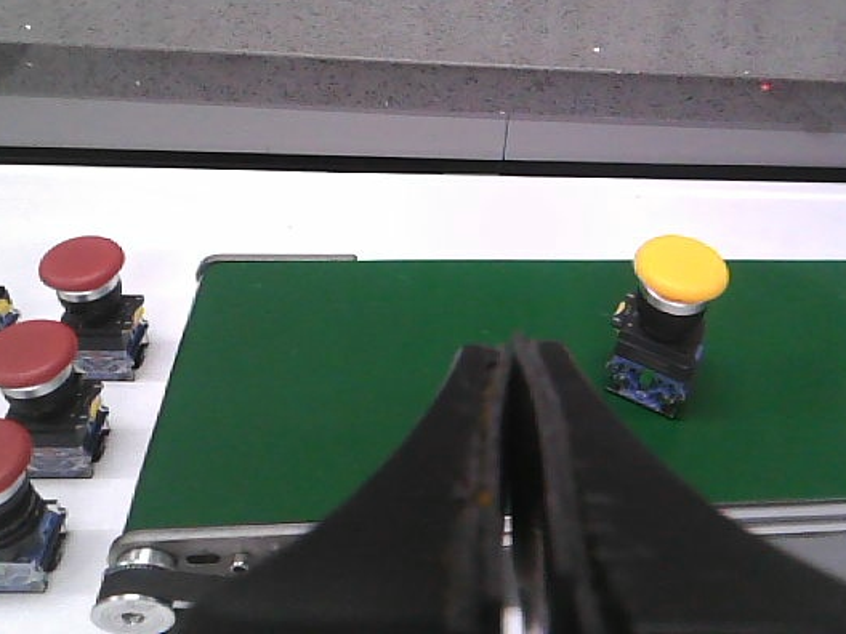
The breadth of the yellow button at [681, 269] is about 3.7 cm.
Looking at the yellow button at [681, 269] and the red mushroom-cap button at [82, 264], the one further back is the red mushroom-cap button.
